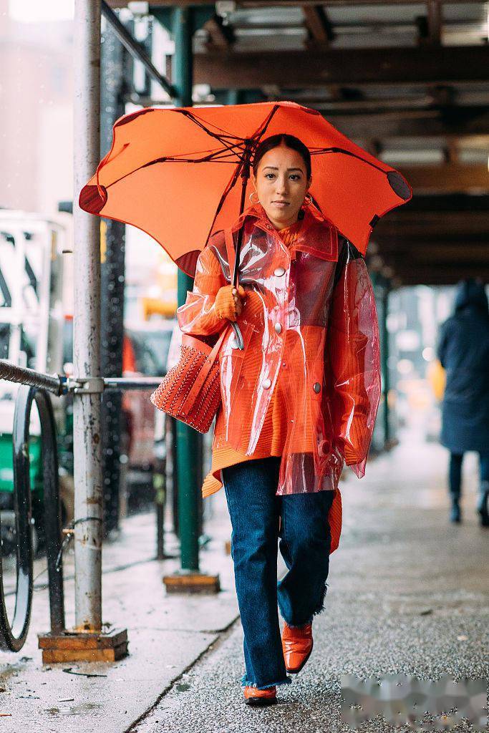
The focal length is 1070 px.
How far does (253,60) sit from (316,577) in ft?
18.4

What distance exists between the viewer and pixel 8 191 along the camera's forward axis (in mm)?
6113

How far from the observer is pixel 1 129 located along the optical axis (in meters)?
6.23

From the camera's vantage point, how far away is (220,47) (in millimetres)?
8297

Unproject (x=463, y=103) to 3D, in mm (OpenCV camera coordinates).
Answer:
(2060, -2474, 10070)

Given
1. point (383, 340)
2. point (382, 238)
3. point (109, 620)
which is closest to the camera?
point (109, 620)

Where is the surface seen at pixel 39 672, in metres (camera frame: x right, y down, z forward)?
(-0.77, 1.15, 4.03)

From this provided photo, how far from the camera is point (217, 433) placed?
3631mm

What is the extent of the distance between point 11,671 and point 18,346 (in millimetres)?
2756

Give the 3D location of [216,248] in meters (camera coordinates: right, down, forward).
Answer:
(-0.10, -0.41, 3.71)

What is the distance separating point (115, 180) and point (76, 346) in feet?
2.40

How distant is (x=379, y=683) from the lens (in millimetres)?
3865

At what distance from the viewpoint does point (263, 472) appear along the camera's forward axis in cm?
354

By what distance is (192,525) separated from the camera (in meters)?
5.95

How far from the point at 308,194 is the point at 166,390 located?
0.91 meters

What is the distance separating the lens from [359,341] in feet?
12.1

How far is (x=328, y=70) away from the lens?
8188mm

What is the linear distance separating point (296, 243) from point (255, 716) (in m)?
1.55

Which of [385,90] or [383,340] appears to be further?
[383,340]

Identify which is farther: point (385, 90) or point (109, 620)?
point (385, 90)

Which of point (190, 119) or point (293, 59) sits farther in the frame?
point (293, 59)

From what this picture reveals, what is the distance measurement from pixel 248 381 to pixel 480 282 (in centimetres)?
702

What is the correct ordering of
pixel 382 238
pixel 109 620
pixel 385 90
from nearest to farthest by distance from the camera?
1. pixel 109 620
2. pixel 385 90
3. pixel 382 238
